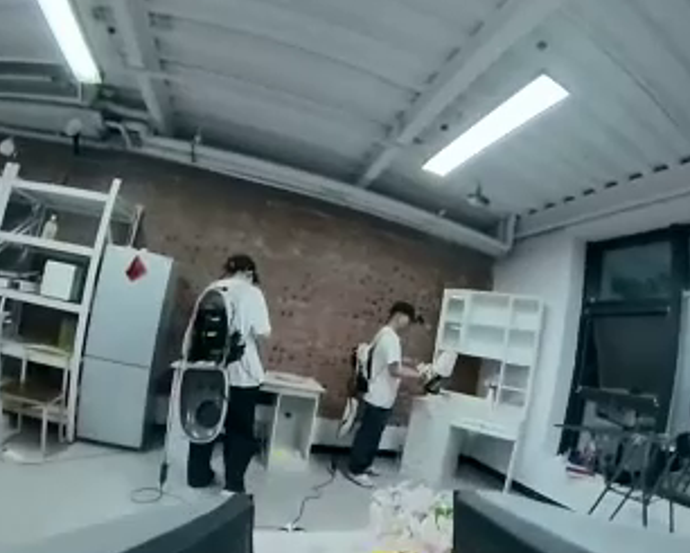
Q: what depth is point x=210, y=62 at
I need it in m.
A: Approximately 2.26 m.
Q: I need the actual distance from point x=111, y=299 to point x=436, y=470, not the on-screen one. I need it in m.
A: Approximately 3.05 m.
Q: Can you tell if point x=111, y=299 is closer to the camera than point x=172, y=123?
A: Yes.
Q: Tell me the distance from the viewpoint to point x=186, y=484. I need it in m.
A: Approximately 1.91 m.
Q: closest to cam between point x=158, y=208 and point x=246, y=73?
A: Point x=246, y=73.
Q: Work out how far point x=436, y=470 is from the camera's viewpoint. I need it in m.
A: Approximately 2.69 m.
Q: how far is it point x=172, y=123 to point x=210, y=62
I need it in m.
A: Approximately 0.97 m.
